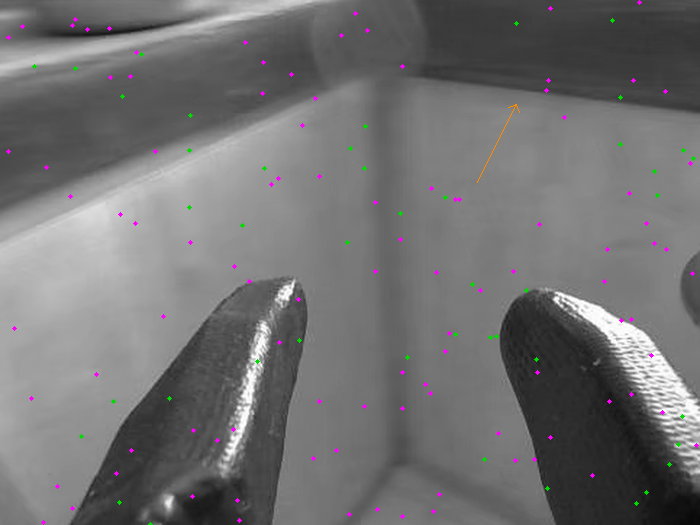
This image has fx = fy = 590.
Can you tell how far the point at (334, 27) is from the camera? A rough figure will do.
22 inches
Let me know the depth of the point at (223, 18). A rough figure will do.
19 inches
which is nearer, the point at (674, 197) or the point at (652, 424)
The point at (652, 424)
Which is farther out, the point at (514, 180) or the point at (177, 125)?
The point at (514, 180)
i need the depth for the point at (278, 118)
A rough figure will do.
21 inches
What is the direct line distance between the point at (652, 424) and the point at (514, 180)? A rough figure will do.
23 inches
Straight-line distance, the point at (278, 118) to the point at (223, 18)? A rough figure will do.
4 inches
